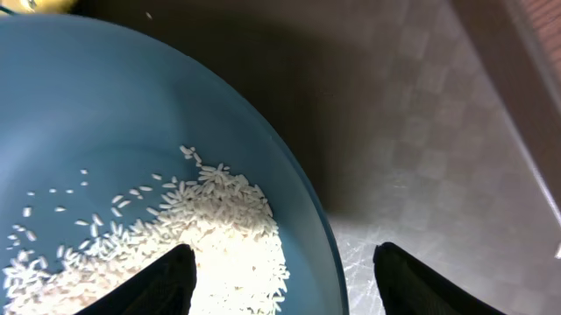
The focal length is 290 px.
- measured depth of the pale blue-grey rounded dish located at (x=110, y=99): 12.3cm
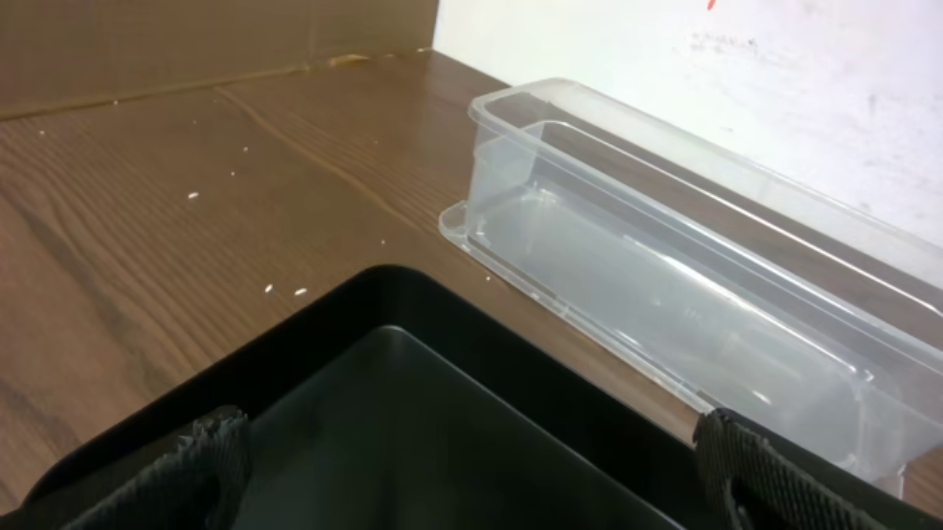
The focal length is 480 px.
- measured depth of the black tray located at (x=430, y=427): 23.9cm
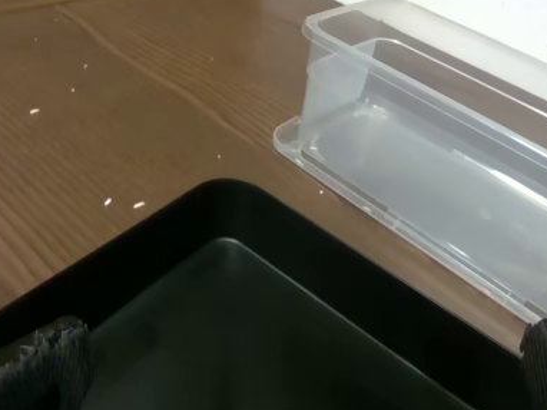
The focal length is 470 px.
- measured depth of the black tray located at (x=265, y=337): 23.9cm
